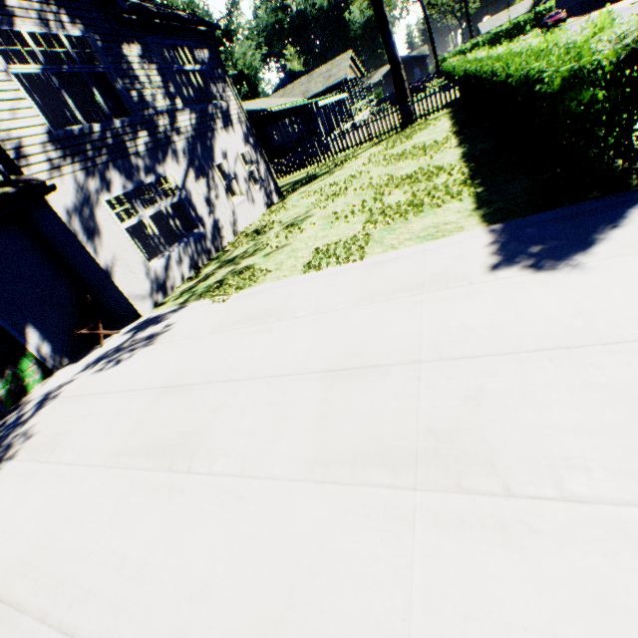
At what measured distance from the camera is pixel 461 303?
3645mm

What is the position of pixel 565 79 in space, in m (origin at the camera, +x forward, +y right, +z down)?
(3.85, 2.98, -2.89)

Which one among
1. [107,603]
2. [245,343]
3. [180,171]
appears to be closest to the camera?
[107,603]

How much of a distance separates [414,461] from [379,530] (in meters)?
0.54

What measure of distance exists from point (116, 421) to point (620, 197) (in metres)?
7.43

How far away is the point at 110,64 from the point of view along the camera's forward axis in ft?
28.4

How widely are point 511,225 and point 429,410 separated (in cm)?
342

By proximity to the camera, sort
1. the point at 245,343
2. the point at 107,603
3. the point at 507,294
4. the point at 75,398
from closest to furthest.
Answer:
the point at 107,603 → the point at 507,294 → the point at 245,343 → the point at 75,398

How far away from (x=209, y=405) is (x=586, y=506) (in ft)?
11.8

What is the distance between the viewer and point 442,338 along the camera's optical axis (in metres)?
3.31

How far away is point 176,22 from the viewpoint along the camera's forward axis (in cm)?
1079

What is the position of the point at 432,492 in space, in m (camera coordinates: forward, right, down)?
(2.15, 0.76, 1.17)

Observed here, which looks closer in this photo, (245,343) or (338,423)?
(338,423)

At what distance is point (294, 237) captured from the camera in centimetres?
884

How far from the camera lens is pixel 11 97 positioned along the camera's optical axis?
257 inches

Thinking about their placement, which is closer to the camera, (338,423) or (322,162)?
(338,423)

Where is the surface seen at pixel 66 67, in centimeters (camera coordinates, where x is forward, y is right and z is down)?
(761, -603, -600)

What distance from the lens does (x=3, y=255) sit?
7.00 m

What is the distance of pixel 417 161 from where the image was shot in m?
10.3

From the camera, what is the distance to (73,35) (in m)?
7.89

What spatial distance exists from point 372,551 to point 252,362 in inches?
112

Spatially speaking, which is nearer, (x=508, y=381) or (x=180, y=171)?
(x=508, y=381)

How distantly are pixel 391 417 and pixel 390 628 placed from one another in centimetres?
136
